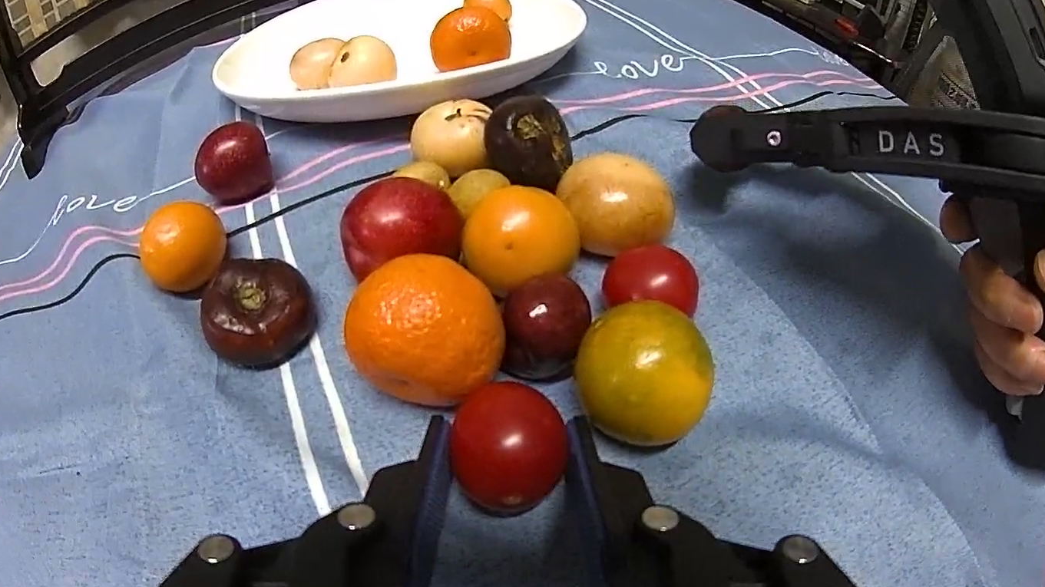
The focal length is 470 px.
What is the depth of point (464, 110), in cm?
19.2
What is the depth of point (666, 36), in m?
0.318
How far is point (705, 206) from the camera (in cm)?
19.4
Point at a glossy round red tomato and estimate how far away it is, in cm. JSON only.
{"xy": [508, 455], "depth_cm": 10.6}
